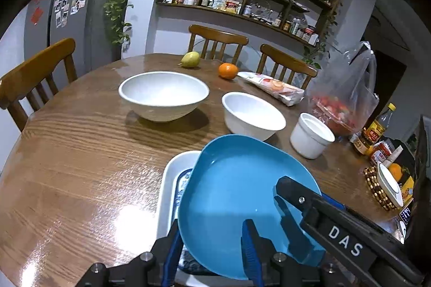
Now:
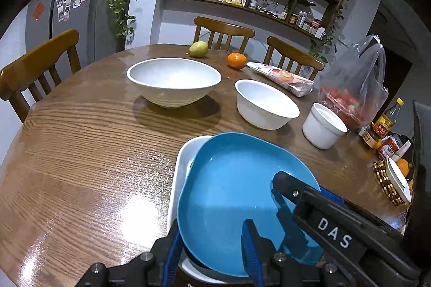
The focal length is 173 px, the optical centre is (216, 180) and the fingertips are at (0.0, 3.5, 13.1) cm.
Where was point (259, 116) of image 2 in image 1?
[244, 129]
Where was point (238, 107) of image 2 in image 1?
[225, 120]
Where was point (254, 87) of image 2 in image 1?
[241, 100]
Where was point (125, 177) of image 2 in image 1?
[118, 189]
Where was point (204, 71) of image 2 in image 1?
[192, 85]
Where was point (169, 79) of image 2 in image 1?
[158, 95]
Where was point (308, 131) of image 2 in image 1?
[295, 142]
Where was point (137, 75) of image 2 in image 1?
[128, 92]
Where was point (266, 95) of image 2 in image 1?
[252, 109]
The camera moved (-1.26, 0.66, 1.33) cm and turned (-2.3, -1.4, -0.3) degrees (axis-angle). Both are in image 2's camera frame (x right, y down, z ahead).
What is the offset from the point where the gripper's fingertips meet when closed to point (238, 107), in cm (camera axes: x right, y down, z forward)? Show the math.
Match in image 1: (225, 120)
Lens distortion: small
Corrected for the turn = (225, 120) rotated by (2.3, 1.4, 0.3) degrees = (230, 112)
Disparity in x = 230 − 238 = -8 px, too small to triangulate
Depth ≈ 26.2 cm
Right of the camera ≈ 3.6 cm
Down from the camera ≈ -11.9 cm
Offset = (right, down, depth) − fingertips = (3.6, -11.9, 26.2) − (0.0, 3.5, 13.1) = (3.6, -15.4, 13.1) cm
Would closing now pinch that exact spot? no
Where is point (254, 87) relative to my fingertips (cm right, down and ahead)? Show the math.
Match in image 1: (241, 100)
Lens distortion: too large to triangulate
Depth ≈ 28.1 cm
Right of the camera ≈ 6.9 cm
Down from the camera ≈ -17.2 cm
Offset = (right, down, depth) − fingertips = (6.9, -17.2, 28.1) − (0.0, 3.5, 13.1) = (6.9, -20.7, 15.0) cm
Would closing now pinch that exact spot? no
